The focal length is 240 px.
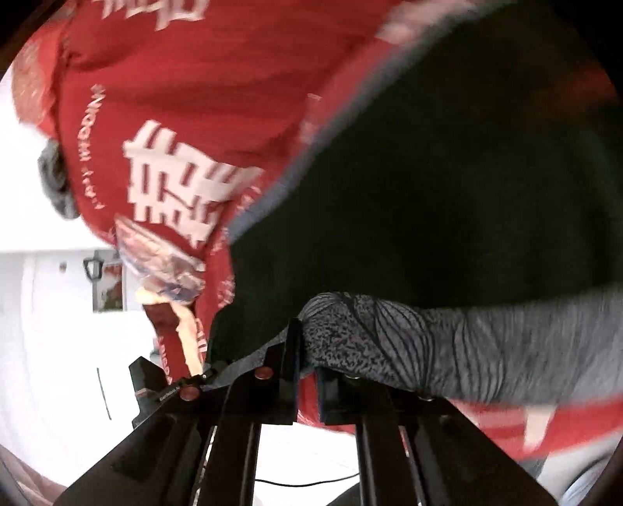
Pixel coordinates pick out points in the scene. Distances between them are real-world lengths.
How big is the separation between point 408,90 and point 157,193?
568 mm

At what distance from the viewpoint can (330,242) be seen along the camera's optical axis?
0.812 ft

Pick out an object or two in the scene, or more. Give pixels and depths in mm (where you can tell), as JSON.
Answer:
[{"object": "red bedspread", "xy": [194, 97], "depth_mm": 290}, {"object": "grey band", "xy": [428, 350]}, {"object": "pants", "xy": [447, 195], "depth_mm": 147}]

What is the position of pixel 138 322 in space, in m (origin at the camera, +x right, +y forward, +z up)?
(-1.822, 2.093, -0.619)

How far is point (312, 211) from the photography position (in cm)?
28.0

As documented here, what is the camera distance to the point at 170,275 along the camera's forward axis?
65.7 centimetres

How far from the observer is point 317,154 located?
0.940 feet

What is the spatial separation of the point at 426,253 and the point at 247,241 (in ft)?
1.08

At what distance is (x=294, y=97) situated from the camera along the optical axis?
0.32 meters

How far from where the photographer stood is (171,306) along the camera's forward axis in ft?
2.67

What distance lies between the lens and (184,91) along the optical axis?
27.8cm

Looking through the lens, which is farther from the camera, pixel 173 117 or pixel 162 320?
pixel 162 320

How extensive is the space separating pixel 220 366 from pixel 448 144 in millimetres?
335

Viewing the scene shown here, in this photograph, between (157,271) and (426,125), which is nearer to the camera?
(426,125)

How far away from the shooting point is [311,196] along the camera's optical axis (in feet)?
0.94

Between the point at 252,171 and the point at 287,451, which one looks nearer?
the point at 252,171

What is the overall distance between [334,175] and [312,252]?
0.293 feet

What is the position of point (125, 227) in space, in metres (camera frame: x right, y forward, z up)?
(-0.535, 0.558, 0.111)
